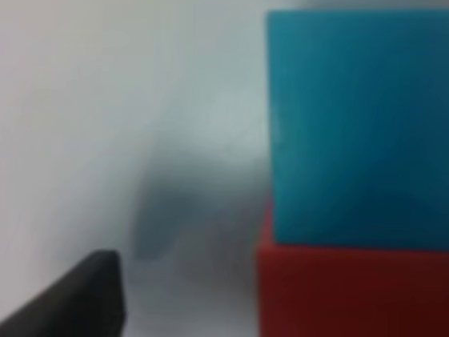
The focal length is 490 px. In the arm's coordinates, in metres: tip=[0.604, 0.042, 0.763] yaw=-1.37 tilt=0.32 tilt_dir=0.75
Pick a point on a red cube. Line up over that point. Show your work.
Red cube: pixel (376, 293)
Where the gripper would land: (269, 262)
Gap right in the picture ≈ 0.022 m
Gap up in the picture ≈ 0.010 m, ignoring height (the point only appears below the landing spot because of the viewpoint)
Picture right, in the arm's axes = (cos(yaw), sin(yaw)) = (cos(-1.37), sin(-1.37)) = (0.199, -0.980)
Picture up, in the arm's axes = (-sin(yaw), cos(yaw)) = (0.980, 0.199)
Move = gap right × picture right + gap up × picture up = 0.022 × (0.199, -0.980) + 0.010 × (0.980, 0.199) = (0.014, -0.020) m
Target = tip + move = (0.604, 0.042) + (0.014, -0.020) = (0.618, 0.022) m
Length of the move = √(0.014² + (-0.020)²) = 0.024 m
Lined up to begin with (within 0.02 m)? 0.024 ≥ 0.02, so no
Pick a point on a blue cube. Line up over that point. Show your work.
Blue cube: pixel (388, 130)
Where the gripper would land: (269, 262)
Gap right in the picture ≈ 0.023 m
Gap up in the picture ≈ 0.037 m
Picture right, in the arm's axes = (cos(yaw), sin(yaw)) = (cos(-1.37), sin(-1.37)) = (0.199, -0.980)
Picture up, in the arm's axes = (-sin(yaw), cos(yaw)) = (0.980, 0.199)
Move = gap right × picture right + gap up × picture up = 0.023 × (0.199, -0.980) + 0.037 × (0.980, 0.199) = (0.041, -0.015) m
Target = tip + move = (0.604, 0.042) + (0.041, -0.015) = (0.645, 0.027) m
Length of the move = √(0.041² + (-0.015)²) = 0.044 m
Lined up to begin with (within 0.02 m)? 0.044 ≥ 0.02, so no
